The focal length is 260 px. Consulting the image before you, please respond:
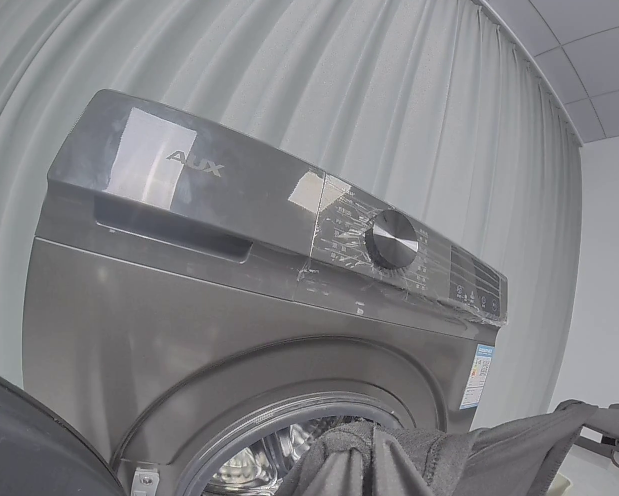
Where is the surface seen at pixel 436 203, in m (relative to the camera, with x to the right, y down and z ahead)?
(0.491, -0.193, 0.958)

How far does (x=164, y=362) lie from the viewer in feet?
0.591

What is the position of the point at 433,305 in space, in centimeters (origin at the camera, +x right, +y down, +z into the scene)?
(14.5, 6.5, 27.9)

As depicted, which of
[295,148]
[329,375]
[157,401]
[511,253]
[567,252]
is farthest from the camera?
[567,252]

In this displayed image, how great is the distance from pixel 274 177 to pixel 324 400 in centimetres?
21.4

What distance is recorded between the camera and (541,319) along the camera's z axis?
124.4 cm

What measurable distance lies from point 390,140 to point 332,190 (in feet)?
2.659

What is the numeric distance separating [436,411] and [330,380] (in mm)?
194

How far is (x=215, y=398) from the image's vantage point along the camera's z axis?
19.8 cm

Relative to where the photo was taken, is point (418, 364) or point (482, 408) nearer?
point (418, 364)

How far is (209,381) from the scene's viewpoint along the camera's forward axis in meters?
0.196

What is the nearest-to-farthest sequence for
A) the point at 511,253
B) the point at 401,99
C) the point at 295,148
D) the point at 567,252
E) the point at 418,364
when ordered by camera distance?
the point at 418,364 → the point at 295,148 → the point at 401,99 → the point at 511,253 → the point at 567,252

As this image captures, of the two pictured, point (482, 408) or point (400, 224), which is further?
point (482, 408)

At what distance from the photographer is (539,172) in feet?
4.314

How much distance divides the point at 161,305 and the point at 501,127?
1708 mm

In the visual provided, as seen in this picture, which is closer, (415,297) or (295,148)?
(415,297)

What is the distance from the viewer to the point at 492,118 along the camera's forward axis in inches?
45.43

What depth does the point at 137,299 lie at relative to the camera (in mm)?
176

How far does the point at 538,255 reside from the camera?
4.065 ft

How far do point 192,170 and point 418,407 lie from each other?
36.5 centimetres

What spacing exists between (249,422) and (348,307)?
14.1 centimetres

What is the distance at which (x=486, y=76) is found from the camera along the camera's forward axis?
119.9 centimetres

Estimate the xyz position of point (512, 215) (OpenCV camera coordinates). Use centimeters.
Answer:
(107.5, -22.1, 114.7)
